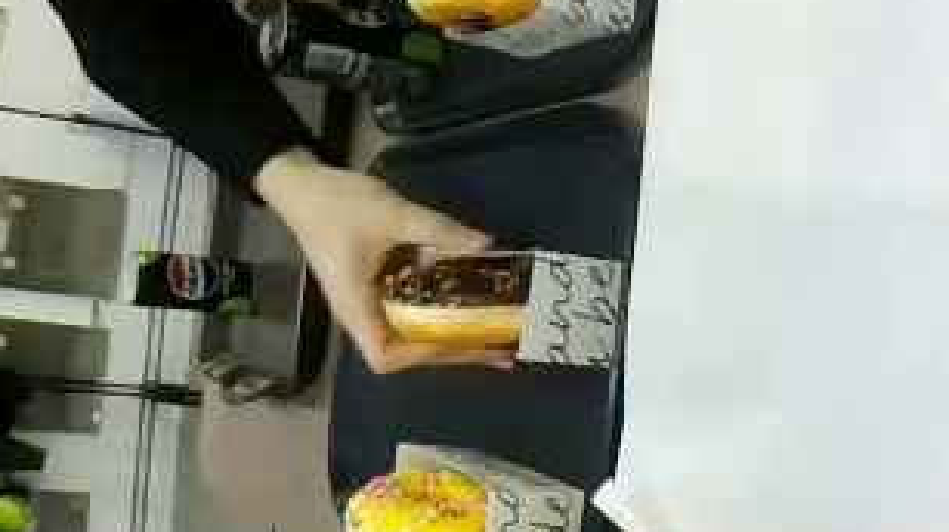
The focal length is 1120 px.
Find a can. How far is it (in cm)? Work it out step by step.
Position in the image: (180, 283)
Endpoints: (138, 277), (255, 289)
Size in pixels = √((255 − 138)² + (289 − 277)²) = 118 px
Actual size ≈ 10.7 cm
Depth = focal length × actual size ÷ size in pixels = 1120 × 10.7 ÷ 118 = 101.6 cm
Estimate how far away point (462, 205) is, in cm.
68.8
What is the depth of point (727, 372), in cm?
43.0
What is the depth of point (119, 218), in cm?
386.7
